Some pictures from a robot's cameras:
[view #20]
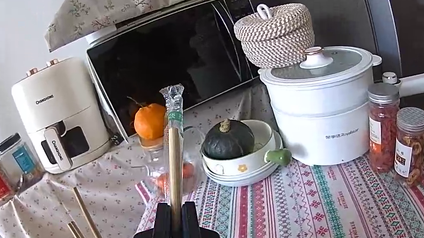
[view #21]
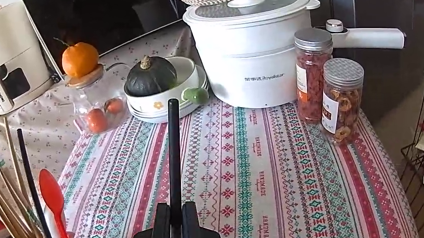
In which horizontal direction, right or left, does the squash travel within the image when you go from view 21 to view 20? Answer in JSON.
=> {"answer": "right"}
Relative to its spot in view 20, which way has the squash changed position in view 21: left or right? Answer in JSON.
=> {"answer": "left"}
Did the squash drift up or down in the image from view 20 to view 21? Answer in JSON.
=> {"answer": "up"}
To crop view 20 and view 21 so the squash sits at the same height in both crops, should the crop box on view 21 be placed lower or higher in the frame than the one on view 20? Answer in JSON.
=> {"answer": "higher"}
